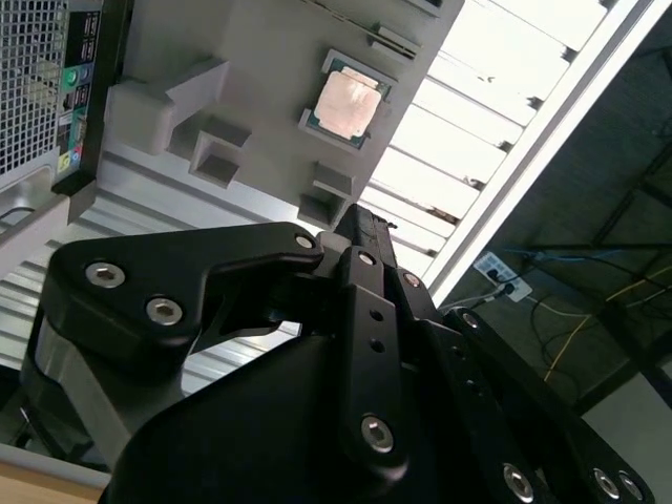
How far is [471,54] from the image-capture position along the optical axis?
1.039 feet

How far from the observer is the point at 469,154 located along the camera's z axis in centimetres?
35.8

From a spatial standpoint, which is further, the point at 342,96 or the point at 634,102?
the point at 634,102

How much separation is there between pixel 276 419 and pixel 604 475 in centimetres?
6.5

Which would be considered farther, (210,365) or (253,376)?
(210,365)

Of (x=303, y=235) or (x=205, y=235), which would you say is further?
(x=303, y=235)

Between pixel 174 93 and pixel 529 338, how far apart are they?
159.3cm

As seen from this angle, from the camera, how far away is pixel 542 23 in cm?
30.4

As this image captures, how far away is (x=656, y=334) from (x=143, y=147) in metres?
1.840

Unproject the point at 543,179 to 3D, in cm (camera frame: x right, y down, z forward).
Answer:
(61.4, -20.8, 121.3)

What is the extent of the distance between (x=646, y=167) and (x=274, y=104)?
4.209 feet

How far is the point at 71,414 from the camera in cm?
7.8

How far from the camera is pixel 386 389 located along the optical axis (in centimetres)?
7.2

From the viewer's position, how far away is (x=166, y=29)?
1.016ft

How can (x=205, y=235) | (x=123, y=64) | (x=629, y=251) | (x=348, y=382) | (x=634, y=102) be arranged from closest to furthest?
1. (x=348, y=382)
2. (x=205, y=235)
3. (x=123, y=64)
4. (x=634, y=102)
5. (x=629, y=251)

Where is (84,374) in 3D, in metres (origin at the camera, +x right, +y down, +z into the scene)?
(-0.041, 0.021, 0.068)

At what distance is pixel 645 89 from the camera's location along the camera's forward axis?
3.551ft

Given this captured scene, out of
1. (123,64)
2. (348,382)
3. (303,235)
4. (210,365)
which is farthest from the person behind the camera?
(210,365)

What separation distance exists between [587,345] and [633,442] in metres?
0.378

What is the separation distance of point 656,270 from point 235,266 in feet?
5.459

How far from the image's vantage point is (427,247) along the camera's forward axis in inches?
16.00

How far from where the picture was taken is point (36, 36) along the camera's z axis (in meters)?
0.243

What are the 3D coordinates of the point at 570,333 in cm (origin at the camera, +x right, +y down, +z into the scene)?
(86.4, 30.6, 150.8)
